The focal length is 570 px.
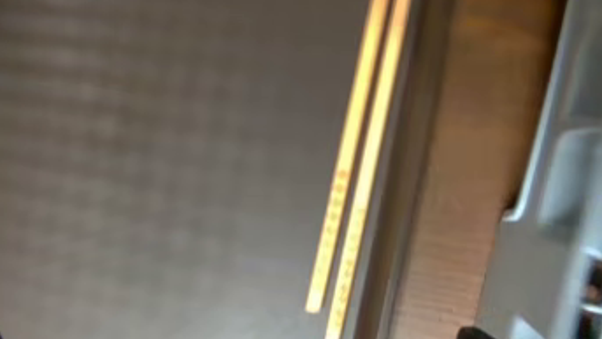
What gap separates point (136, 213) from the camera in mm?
308

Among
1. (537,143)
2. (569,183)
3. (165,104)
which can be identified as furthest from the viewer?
(165,104)

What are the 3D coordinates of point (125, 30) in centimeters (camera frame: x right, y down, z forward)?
(-9.8, -7.8, 31.0)

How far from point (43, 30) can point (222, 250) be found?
0.166m

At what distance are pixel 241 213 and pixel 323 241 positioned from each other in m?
0.046

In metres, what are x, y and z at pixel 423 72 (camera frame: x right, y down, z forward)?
(0.058, -0.046, 0.282)

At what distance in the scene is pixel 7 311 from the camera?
321 millimetres

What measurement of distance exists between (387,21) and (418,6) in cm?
1.6

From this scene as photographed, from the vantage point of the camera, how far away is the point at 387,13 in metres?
0.284

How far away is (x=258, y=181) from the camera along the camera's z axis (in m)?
0.297

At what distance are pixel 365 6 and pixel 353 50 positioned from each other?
0.022m

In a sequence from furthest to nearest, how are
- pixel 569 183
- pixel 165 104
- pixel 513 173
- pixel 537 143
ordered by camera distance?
pixel 165 104 > pixel 513 173 > pixel 537 143 > pixel 569 183

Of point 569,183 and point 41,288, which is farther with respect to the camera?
point 41,288

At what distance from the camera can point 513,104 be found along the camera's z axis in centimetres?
27.9

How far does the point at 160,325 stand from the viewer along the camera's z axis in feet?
1.001

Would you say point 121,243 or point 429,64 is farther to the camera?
point 121,243

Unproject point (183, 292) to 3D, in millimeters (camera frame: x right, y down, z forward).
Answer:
(-64, 67, 303)

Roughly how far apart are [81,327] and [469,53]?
9.96 inches

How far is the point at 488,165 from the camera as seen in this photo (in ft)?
0.918

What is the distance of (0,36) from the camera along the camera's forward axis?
0.324m

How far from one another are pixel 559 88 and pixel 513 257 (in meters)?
0.069

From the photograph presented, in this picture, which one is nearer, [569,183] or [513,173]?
[569,183]

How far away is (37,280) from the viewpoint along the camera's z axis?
31.8 cm
